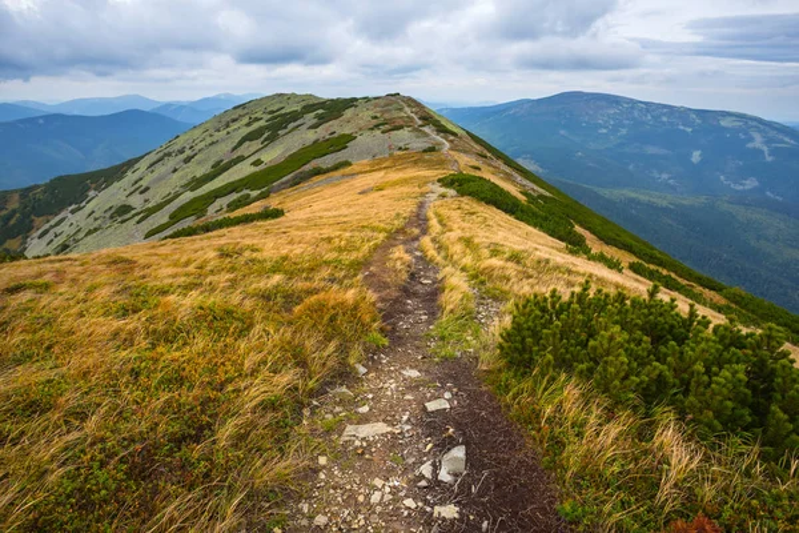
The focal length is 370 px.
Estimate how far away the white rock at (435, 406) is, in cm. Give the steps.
Opposite edges: (424, 407), (449, 403)
Actual size ≈ 36.0 cm
Size in pixels = sqrt((449 - 424)^2 + (407 - 403)^2) = 25 px
Depth = focal length * actual size / size in pixels = 370 * 36.0 / 25 = 532.8 cm
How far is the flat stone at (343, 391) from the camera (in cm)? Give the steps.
Opposite edges: (330, 392), (353, 393)
Actual size ≈ 36.7 cm
Size in pixels = sqrt((353 - 330)^2 + (393 - 392)^2) = 23 px
Depth = focal length * actual size / size in pixels = 370 * 36.7 / 23 = 590.4 cm
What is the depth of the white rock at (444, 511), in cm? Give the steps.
Opposite edges: (433, 512), (459, 511)
Actual size ≈ 26.7 cm
Size in pixels = sqrt((459 - 433)^2 + (512 - 511)^2) = 26 px
Depth = focal length * actual size / size in pixels = 370 * 26.7 / 26 = 380.0 cm
